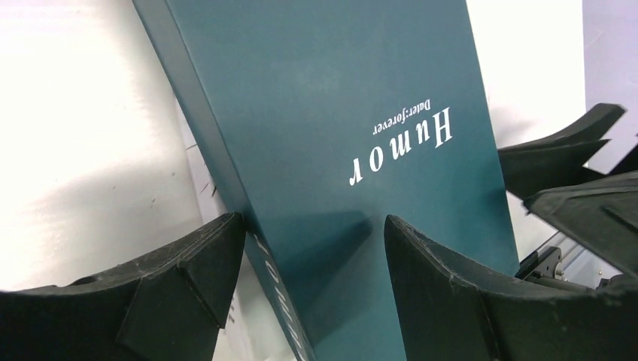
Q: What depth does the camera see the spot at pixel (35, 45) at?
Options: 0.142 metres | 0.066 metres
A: 0.142 metres
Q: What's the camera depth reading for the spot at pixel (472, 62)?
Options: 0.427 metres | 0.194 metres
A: 0.194 metres
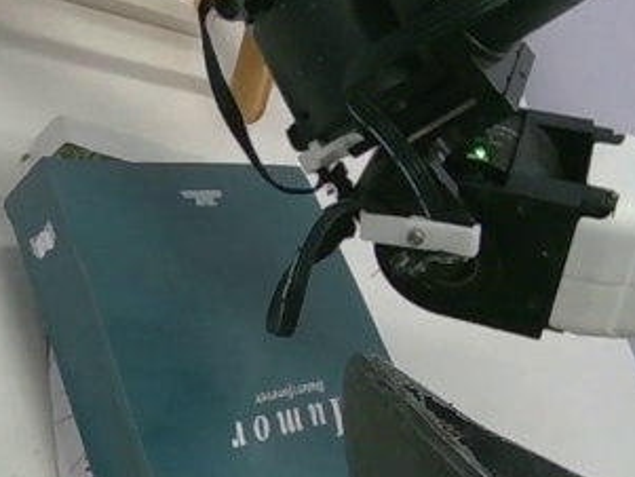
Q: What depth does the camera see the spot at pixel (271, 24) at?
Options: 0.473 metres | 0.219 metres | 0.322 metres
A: 0.322 metres
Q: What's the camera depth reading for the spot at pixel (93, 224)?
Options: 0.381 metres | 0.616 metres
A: 0.381 metres
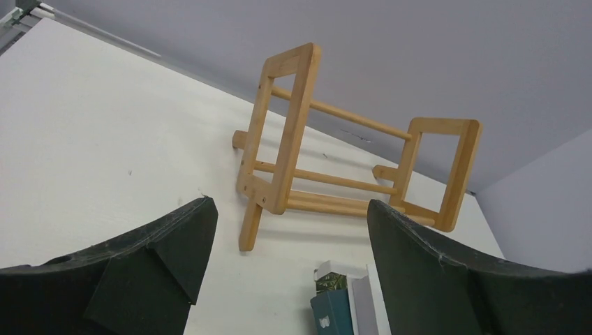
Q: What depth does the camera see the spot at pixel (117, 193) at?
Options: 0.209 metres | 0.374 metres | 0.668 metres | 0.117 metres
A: 0.374 metres
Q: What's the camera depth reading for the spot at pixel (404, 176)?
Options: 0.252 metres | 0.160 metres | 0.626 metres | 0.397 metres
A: 0.626 metres
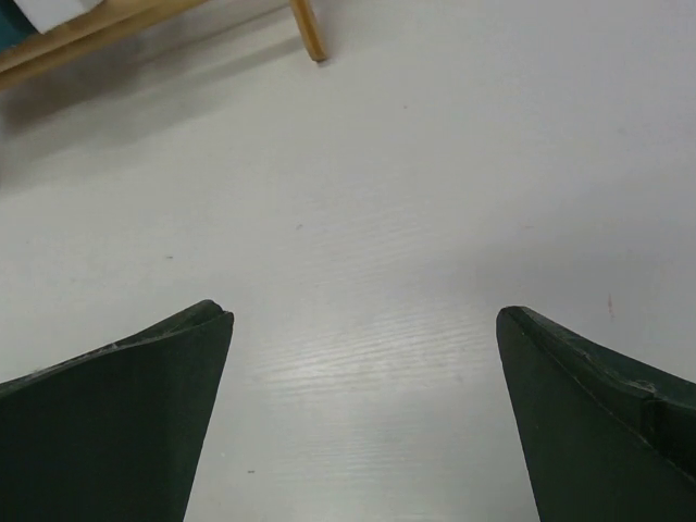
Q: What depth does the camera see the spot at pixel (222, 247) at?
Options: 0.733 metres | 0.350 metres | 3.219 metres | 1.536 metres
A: 0.350 metres
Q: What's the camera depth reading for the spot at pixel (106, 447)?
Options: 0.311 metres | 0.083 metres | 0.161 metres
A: 0.083 metres
